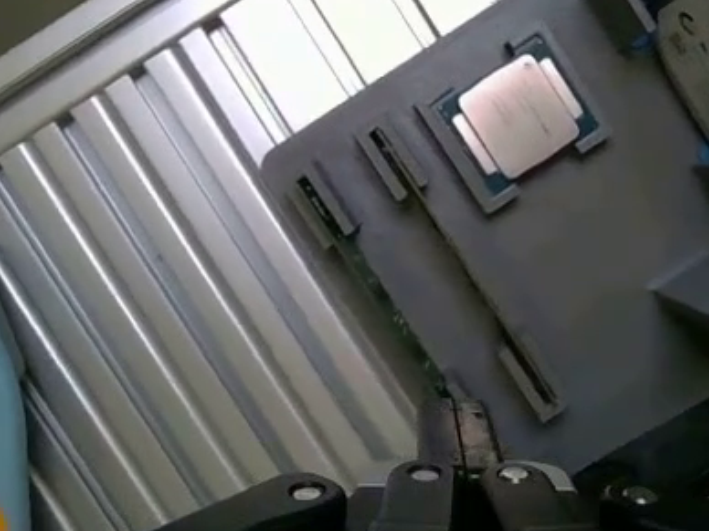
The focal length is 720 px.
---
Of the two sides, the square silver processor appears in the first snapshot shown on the right.
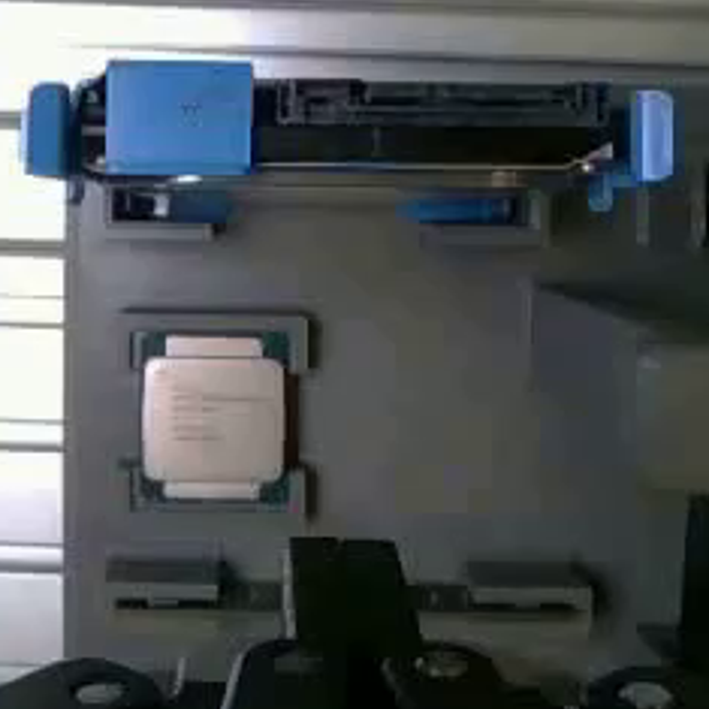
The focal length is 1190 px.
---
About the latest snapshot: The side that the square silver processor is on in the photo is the left.
